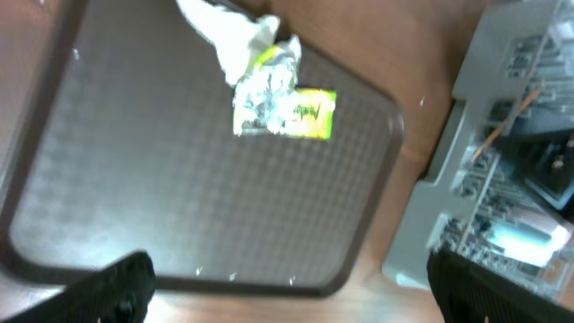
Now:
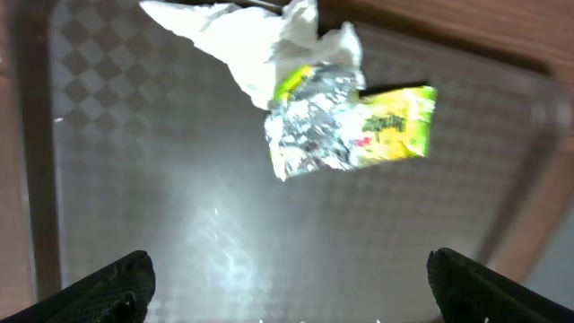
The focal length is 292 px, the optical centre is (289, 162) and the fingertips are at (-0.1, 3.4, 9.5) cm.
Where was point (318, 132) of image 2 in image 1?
[268, 103]
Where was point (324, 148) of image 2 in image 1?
[270, 116]
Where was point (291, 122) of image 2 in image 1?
[253, 91]
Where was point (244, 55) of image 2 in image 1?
[230, 40]
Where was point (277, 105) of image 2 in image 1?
[251, 71]
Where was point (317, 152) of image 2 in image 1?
[265, 118]
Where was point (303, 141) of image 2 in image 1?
[258, 107]
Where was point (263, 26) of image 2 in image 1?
[244, 26]
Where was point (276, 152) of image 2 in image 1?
[239, 112]
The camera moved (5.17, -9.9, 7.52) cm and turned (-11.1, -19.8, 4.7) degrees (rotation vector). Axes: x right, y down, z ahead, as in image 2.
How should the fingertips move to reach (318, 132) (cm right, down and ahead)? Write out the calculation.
Match in image 1: (268, 103)
Lens distortion: small
Without the rotation = (268, 103) rotated by (11.1, 19.8, -4.7) degrees = (365, 35)
Disparity in y = 35 − 132 = -97 px
Pixels from centre = 35 − 162 = -127 px
Depth = (focal length × move down − pixels from centre × move ahead) / disparity = (292 × (-9.9) − (-127) × 7.52) / (-97) = (-2890.8 − (-955.04)) / (-97) = -1935.76 / (-97) = 20.0 cm
Right of the camera = (x − centre x) × depth / focal length = (318 − 289) × 20.0 / 292 = 2.0 cm
Down from the camera = (y − centre y) × depth / focal length = (132 − 162) × 20.0 / 292 = -2.1 cm
Offset = (right, down, depth) − fingertips = (2.0, -2.1, 20.0) − (-0.1, 3.4, 9.5) = (2.1, -5.5, 10.5) cm
Would closing now pinch that exact spot? no
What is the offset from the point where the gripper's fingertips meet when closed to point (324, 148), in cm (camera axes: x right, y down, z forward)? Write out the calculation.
Match in image 1: (270, 116)
Lens distortion: small
Without the rotation = (270, 116) rotated by (11.1, 19.8, -4.7) degrees = (368, 49)
Disparity in y = 49 − 148 = -99 px
Pixels from centre = 49 − 162 = -113 px
Depth = (focal length × move down − pixels from centre × move ahead) / disparity = (292 × (-9.9) − (-113) × 7.52) / (-99) = (-2890.8 − (-849.76)) / (-99) = -2041.04 / (-99) = 20.6 cm
Right of the camera = (x − centre x) × depth / focal length = (324 − 289) × 20.6 / 292 = 2.5 cm
Down from the camera = (y − centre y) × depth / focal length = (148 − 162) × 20.6 / 292 = -1.0 cm
Offset = (right, down, depth) − fingertips = (2.5, -1.0, 20.6) − (-0.1, 3.4, 9.5) = (2.6, -4.4, 11.1) cm
Would closing now pinch that exact spot? no
